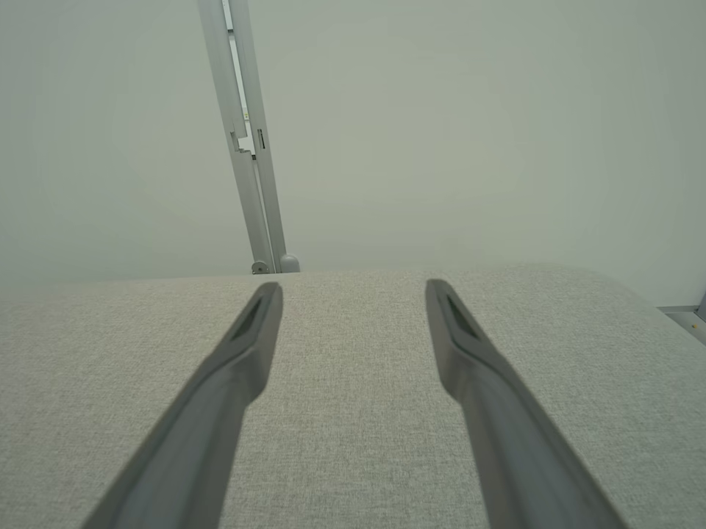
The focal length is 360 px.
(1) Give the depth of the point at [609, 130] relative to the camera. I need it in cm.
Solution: Approximately 65.2 centimeters.
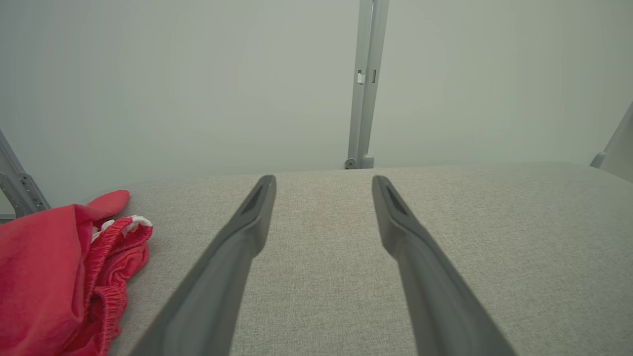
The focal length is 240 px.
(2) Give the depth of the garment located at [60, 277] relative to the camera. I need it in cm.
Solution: Approximately 16.1 centimeters.
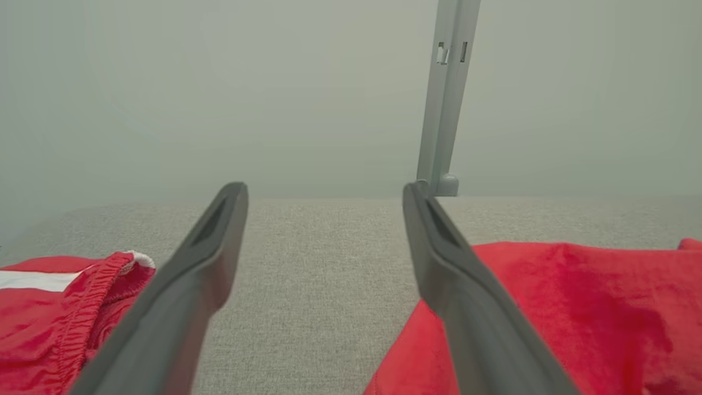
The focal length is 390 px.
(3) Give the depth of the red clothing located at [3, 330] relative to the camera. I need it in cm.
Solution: Approximately 23.2 centimeters.
